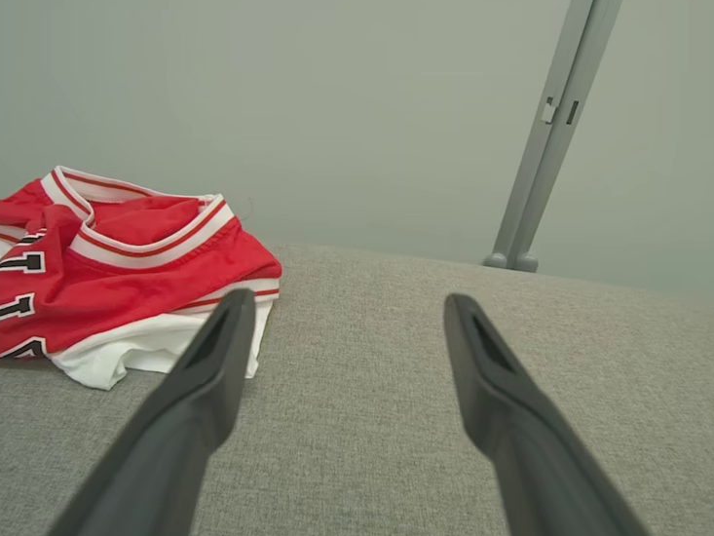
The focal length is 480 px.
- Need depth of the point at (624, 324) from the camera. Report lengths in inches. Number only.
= 15.3
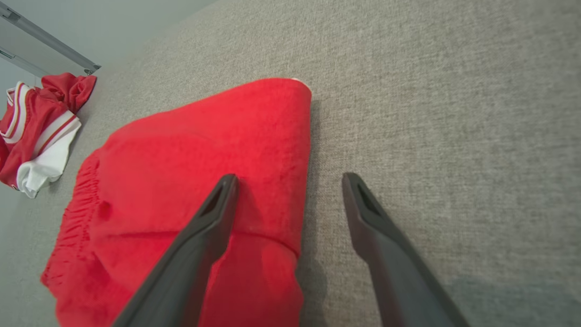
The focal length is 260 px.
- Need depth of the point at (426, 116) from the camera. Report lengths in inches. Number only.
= 4.4
